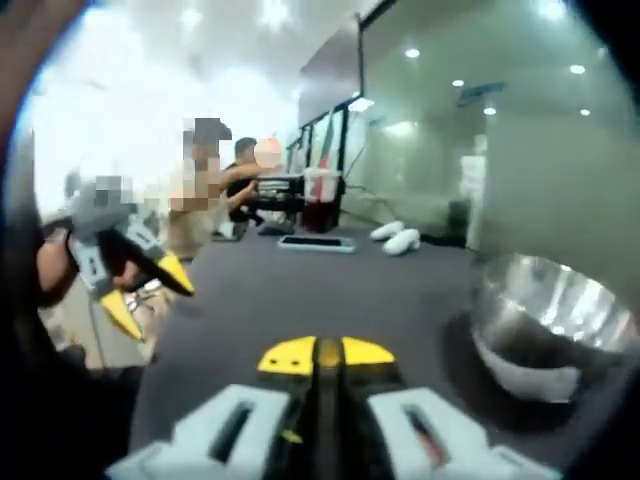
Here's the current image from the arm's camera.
> For this image, determine the depth of the dark drink cup at pixel <320, 195>. Use centimetres. Return JSON.
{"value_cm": 57.7}
> For this image, determine the depth of pixel <238, 318>. Use centimetres. Return JSON.
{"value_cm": 19.3}
> For this image, determine the depth of pixel <388, 198>. Use centimetres. Return JSON.
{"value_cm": 99.0}
> For this image, determine the depth of pixel <269, 85>. Use centimetres. Return JSON.
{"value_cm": 205.8}
> For this image, determine the depth of pixel <373, 248>. Use centimetres. Return JSON.
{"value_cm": 49.4}
> For this image, determine the depth of pixel <499, 265>. Use centimetres. Return JSON.
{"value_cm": 15.7}
